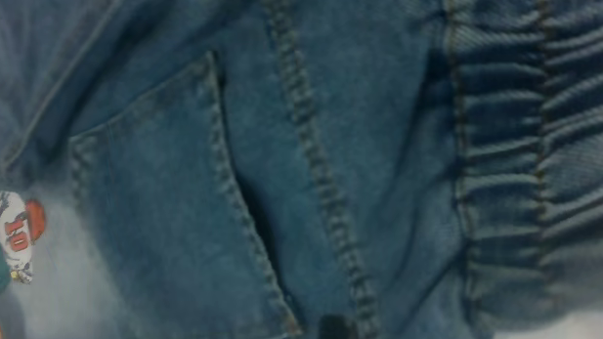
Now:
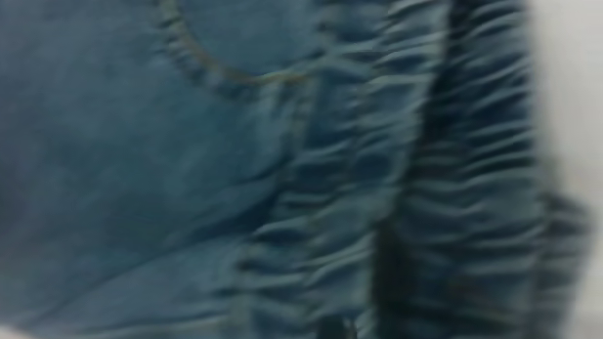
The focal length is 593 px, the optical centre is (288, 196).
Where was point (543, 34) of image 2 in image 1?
out of view
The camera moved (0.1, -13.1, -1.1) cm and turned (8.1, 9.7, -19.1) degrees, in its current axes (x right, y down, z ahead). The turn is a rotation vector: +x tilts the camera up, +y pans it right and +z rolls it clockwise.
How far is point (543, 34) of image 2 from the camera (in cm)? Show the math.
In image 1: out of view, so can't triangulate
Estimated depth ≈ 17.0 cm
